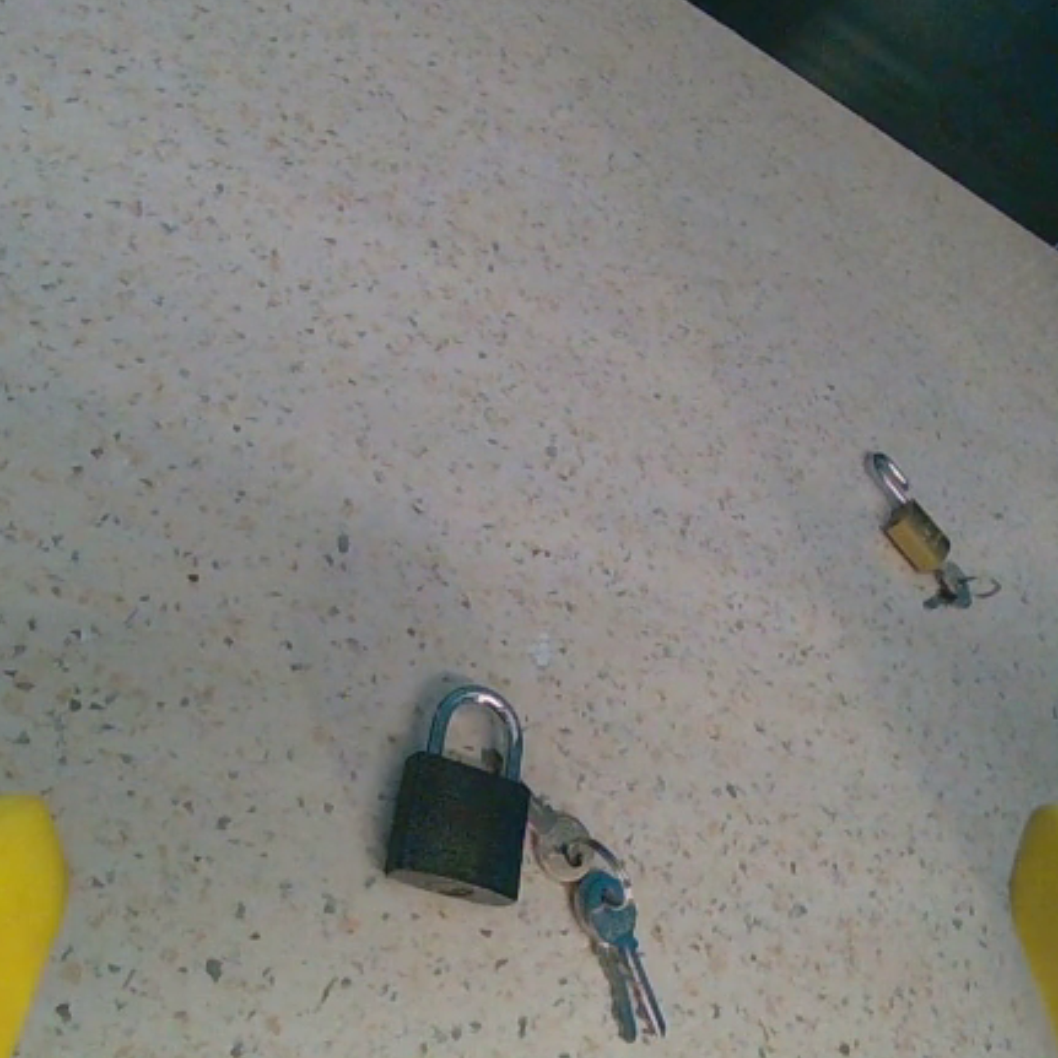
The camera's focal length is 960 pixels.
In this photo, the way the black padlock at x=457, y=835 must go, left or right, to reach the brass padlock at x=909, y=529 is right.
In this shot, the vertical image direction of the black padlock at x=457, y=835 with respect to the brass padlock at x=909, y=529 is down.
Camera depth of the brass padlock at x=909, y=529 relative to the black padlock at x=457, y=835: farther.
